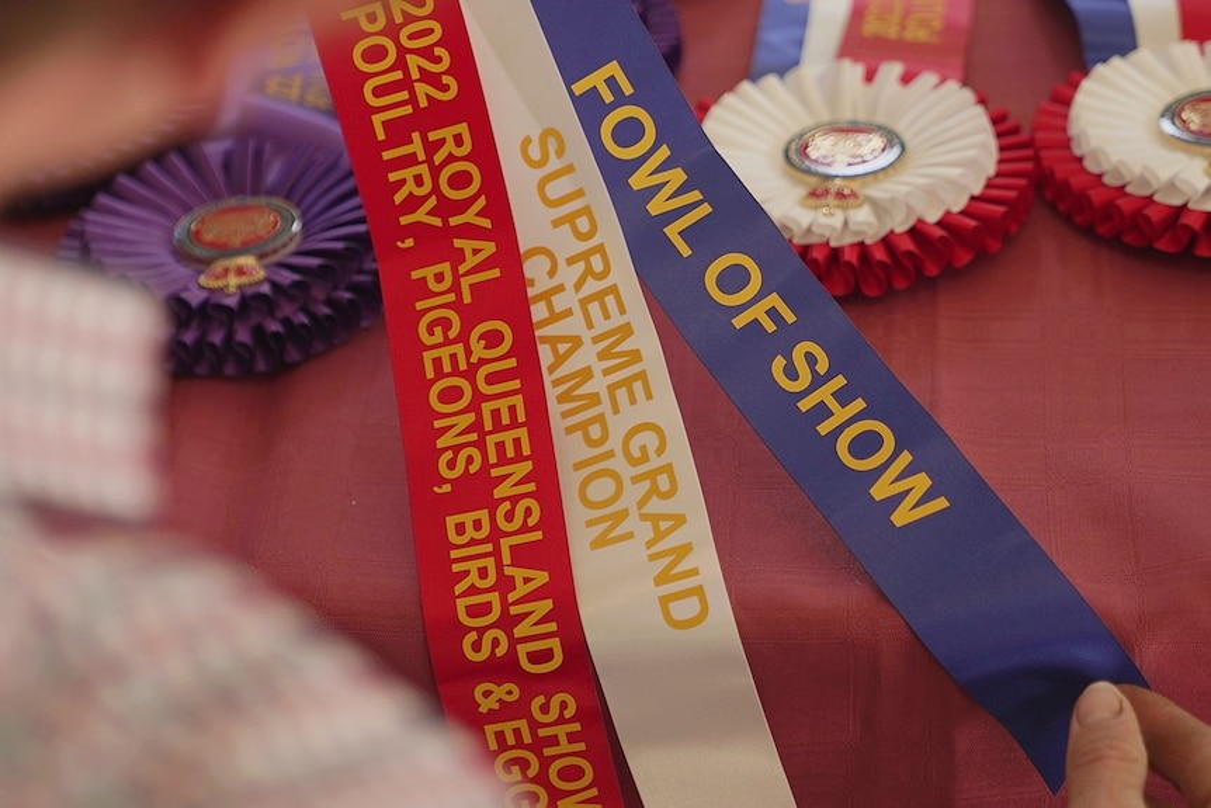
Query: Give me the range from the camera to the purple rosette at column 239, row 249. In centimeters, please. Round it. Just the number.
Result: 76
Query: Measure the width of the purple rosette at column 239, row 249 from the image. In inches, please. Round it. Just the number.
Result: 5
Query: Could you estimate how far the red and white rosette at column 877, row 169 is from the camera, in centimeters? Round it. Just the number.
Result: 76
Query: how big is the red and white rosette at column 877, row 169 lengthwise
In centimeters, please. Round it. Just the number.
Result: 13
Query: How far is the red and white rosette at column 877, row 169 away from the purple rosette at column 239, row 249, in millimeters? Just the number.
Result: 245
